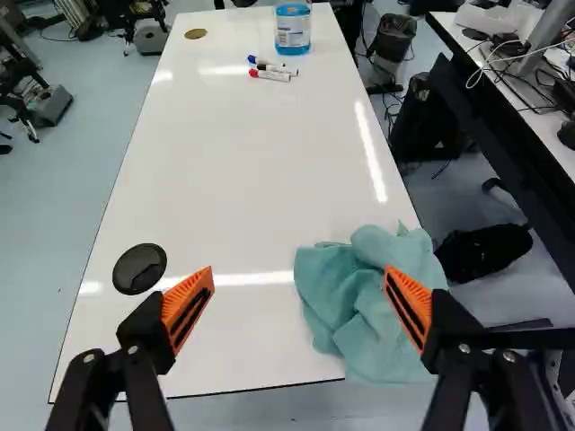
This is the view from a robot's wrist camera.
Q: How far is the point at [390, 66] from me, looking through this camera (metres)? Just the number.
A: 1.70
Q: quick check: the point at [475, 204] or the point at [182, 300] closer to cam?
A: point at [182, 300]
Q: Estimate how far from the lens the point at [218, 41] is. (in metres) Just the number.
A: 0.70
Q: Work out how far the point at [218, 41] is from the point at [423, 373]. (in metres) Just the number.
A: 1.00
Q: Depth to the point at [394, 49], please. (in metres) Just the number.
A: 1.59
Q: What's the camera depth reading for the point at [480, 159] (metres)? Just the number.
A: 1.48
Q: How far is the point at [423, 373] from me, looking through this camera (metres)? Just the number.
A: 0.26
